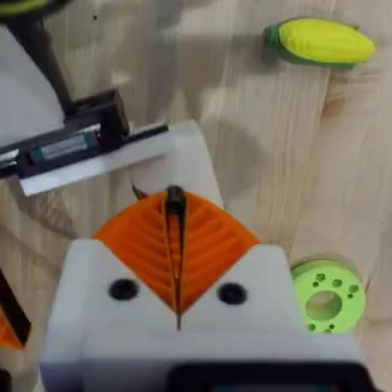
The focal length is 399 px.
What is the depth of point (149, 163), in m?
0.190
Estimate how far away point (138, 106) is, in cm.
35.8
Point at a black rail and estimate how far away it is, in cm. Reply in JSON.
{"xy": [65, 142], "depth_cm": 17.0}
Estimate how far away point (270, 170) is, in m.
0.380
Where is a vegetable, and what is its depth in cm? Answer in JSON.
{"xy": [321, 41], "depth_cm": 31.3}
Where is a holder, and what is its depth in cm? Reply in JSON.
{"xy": [183, 158], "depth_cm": 18.9}
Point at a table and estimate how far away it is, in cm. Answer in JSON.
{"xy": [381, 131], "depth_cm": 37.0}
